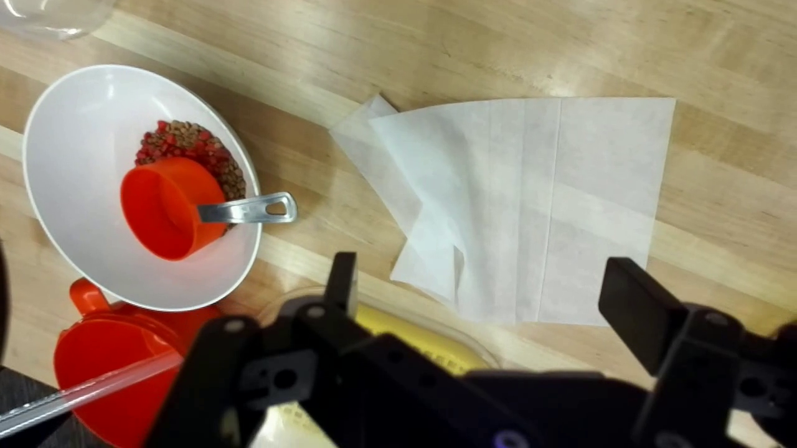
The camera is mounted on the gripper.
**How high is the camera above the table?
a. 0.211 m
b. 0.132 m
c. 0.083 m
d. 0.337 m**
d.

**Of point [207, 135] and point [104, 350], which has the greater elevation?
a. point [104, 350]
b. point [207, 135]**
a.

